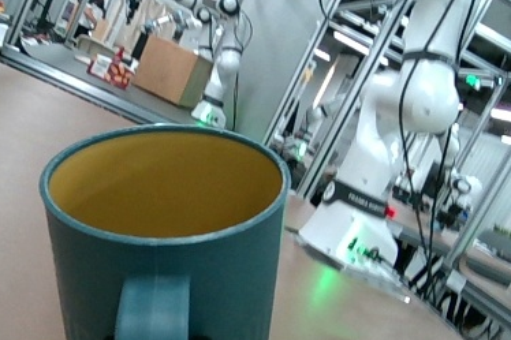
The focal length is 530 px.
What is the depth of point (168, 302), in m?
0.128
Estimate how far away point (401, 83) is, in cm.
97.6
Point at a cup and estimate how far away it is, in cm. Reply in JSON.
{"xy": [164, 212], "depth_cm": 20.9}
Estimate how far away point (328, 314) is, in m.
0.703
